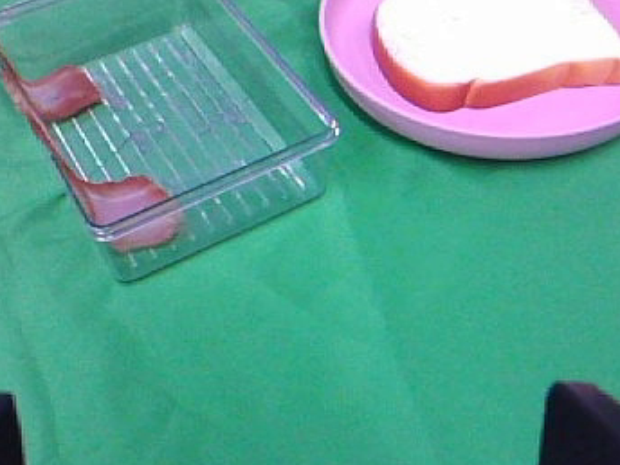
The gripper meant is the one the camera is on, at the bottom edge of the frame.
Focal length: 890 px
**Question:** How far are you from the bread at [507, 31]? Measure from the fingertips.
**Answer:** Approx. 43.9cm

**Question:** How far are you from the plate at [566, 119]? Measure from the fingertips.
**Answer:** Approx. 41.9cm

